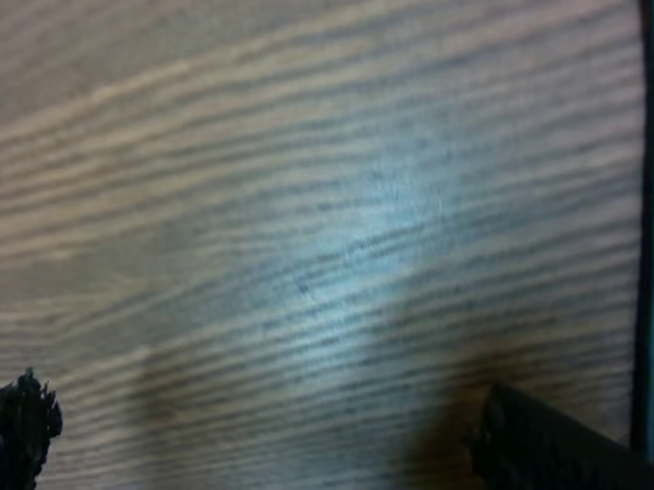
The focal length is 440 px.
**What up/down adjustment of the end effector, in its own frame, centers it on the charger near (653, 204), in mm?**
38 mm up

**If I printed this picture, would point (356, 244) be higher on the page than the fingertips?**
yes

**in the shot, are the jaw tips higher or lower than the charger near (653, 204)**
lower

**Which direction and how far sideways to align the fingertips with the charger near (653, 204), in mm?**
88 mm right

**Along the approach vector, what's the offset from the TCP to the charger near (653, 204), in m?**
0.02 m

